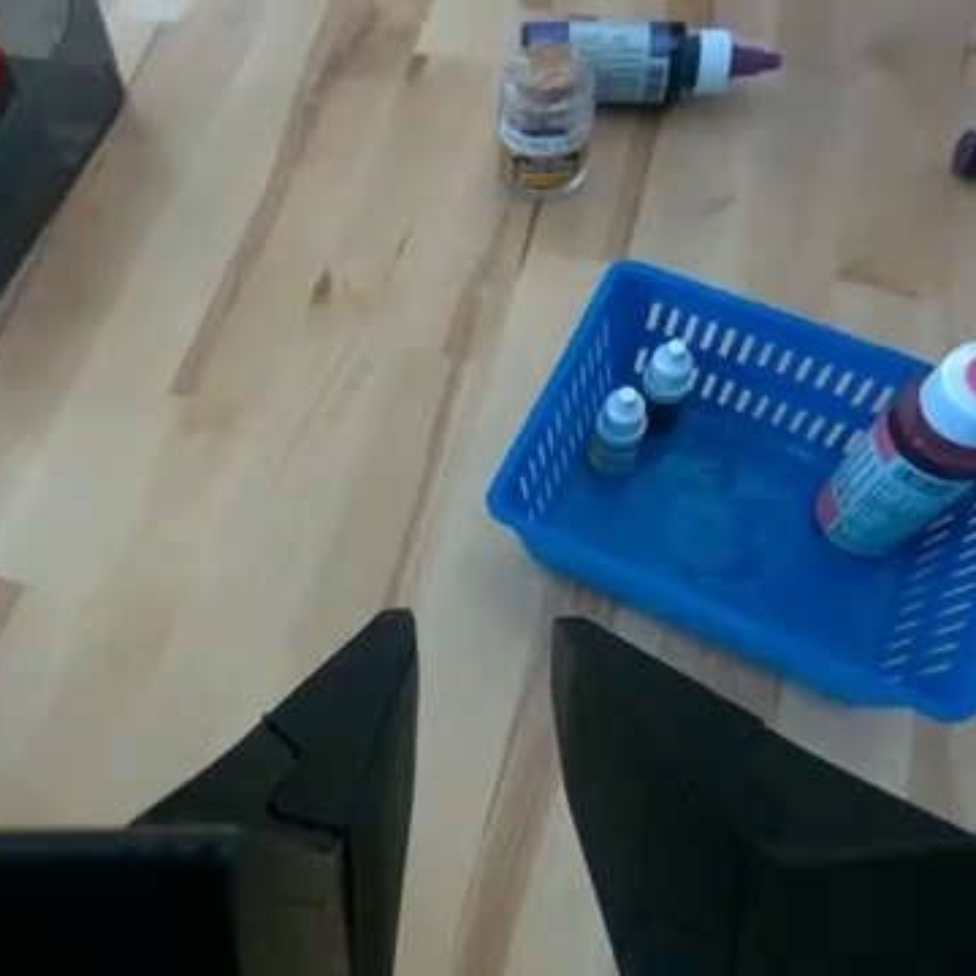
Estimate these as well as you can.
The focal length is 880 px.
Left or right of the gripper: the red bottle at pixel (925, 445)?
right
What forward advance puts the fingertips level with the red bottle at pixel (925, 445) in m?
0.148
